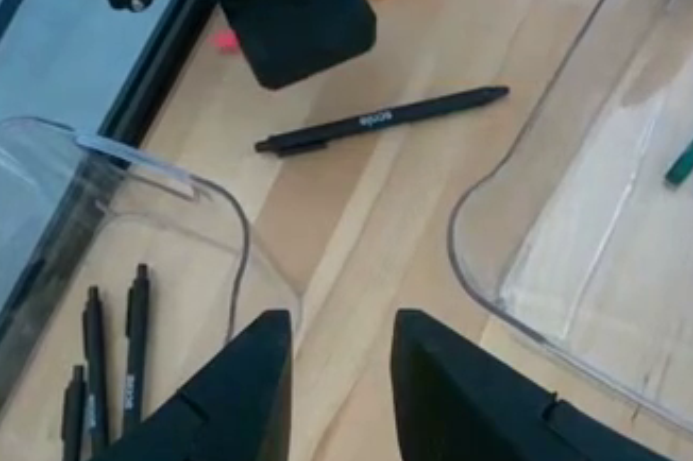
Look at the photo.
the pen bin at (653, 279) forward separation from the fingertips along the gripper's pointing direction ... 0.20 m
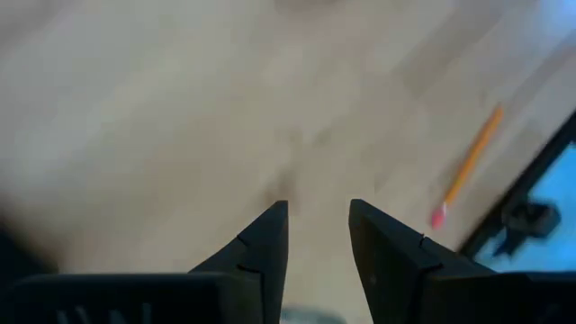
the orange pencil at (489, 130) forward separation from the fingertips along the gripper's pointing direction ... 0.28 m
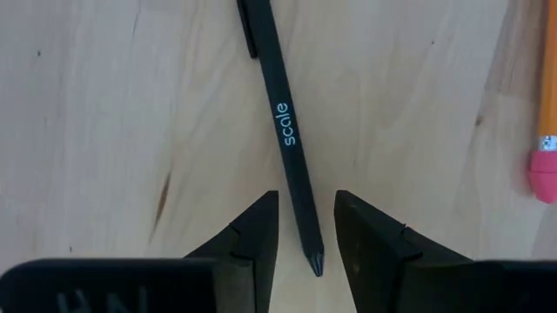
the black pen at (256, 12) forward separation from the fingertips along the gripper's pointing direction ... 0.04 m
